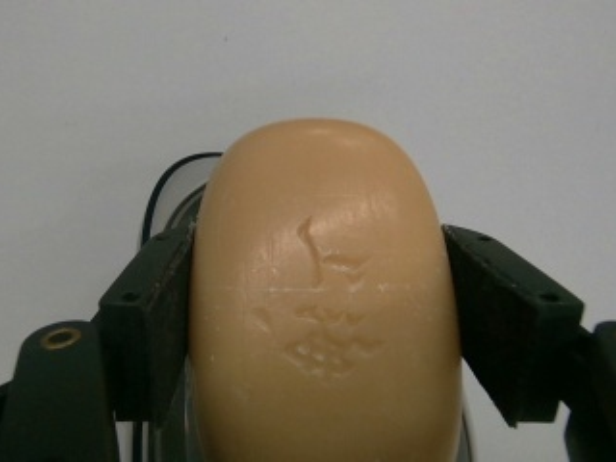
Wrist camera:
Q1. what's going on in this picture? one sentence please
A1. a rounded tan bar that looks like soap, with marks pressed into its top, is held between two dark gripper fingers against a plain pale background.

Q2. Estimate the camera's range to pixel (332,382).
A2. 0.074 meters.

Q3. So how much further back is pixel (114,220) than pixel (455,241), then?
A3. 0.082 meters.

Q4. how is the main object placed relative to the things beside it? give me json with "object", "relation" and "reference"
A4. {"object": "tan soap-like bar", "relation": "between", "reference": "the two dark gripper fingers"}

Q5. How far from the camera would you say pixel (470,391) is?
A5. 0.167 meters.

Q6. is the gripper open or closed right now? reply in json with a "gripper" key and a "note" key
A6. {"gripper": "closed", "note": "closed around an object, so the fingers aren't touching each other"}

